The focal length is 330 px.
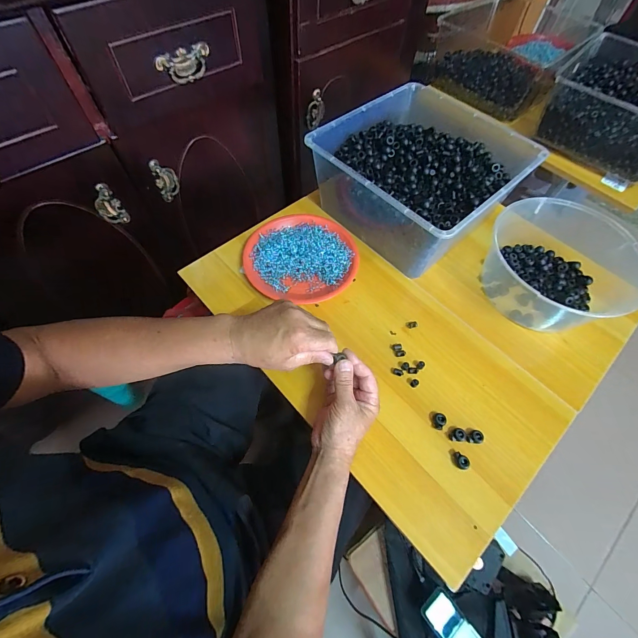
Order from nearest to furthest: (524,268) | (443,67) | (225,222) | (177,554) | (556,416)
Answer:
(177,554) → (556,416) → (524,268) → (225,222) → (443,67)

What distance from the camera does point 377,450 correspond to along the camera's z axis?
442mm

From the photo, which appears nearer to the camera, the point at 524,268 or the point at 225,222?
the point at 524,268

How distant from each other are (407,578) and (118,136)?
910mm

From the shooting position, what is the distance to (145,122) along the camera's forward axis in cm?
55.0

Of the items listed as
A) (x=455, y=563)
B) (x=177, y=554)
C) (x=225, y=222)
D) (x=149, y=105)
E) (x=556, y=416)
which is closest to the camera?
(x=177, y=554)

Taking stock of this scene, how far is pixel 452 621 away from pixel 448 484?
299 millimetres

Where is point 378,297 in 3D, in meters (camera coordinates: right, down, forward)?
(0.104, -0.036, 0.564)

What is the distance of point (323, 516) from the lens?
14.04 inches

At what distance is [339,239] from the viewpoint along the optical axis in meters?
0.597

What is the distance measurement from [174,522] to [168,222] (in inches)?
25.63

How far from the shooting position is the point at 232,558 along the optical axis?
40.6 cm

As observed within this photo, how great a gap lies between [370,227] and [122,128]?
0.443 metres

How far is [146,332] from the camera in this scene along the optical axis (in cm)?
37.9

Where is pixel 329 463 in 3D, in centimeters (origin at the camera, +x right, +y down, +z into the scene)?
(1.3, 16.9, 38.5)

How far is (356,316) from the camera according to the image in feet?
1.791

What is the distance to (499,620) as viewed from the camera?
1.811ft

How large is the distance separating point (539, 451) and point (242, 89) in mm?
779

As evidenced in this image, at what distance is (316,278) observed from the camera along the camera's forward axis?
22.49 inches

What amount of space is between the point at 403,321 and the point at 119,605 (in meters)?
0.460

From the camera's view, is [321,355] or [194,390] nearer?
[321,355]

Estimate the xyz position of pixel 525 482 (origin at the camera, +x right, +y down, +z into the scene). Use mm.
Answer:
(271, 214, 428)

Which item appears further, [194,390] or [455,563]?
[194,390]
